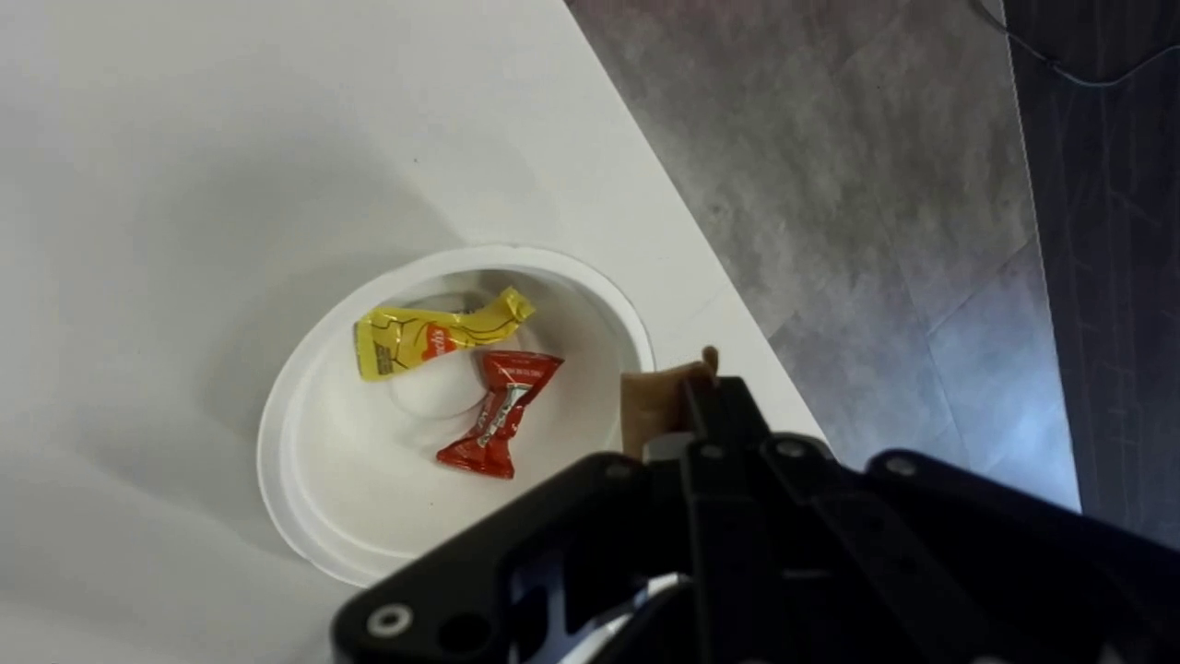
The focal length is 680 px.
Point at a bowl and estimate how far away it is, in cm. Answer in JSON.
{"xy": [371, 503], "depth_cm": 28.9}
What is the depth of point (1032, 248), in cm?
197.8
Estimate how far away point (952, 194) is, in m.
1.742
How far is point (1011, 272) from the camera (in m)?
1.985
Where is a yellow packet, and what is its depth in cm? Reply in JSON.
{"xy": [403, 337], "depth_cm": 26.9}
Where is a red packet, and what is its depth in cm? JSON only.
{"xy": [518, 372], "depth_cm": 29.7}
